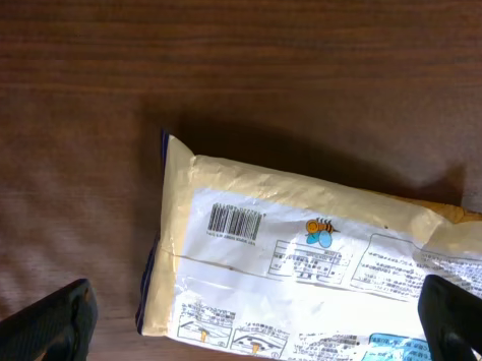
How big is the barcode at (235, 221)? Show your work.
Physical size ≈ 2.5 cm
Edge pixels: (210, 215), (259, 227)
Size in pixels = √((259 - 210)² + (227 - 215)²) = 50 px
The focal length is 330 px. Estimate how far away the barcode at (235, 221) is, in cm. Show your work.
Depth = focal length · physical size / size in pixels = 330 · 2.5 / 50 = 16.5 cm
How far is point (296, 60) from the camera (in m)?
0.175
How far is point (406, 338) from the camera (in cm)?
19.4
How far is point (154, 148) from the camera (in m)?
0.187
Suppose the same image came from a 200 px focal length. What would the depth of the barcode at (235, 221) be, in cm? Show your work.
Depth = focal length · physical size / size in pixels = 200 · 2.5 / 50 = 10.0 cm
